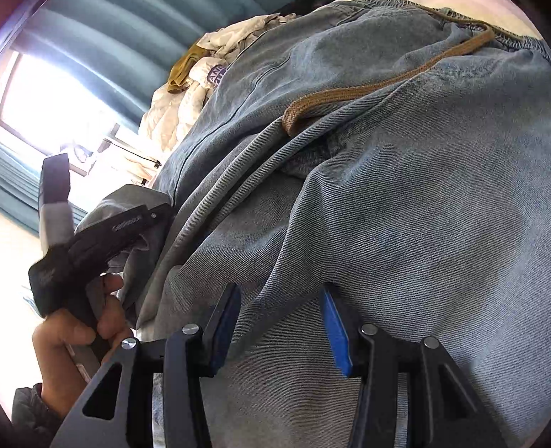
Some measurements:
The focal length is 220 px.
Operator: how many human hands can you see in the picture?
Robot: there's one hand, over on the left side.
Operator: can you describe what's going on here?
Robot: a gray-blue piece of clothing is spread out and takes up most of the view, with black gripper fingers reaching in from the bottom. on the left, a hand is holding a black device near the fabric. there's some cream-coloured fabric and a blue-gray curtain-like cloth in the background.
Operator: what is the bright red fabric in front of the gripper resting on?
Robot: the fabric in front of the gripper isn't bright red, it's a gray-blue colour.
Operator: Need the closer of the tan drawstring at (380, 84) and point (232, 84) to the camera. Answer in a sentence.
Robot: The tan drawstring at (380, 84) is nearer the lens.
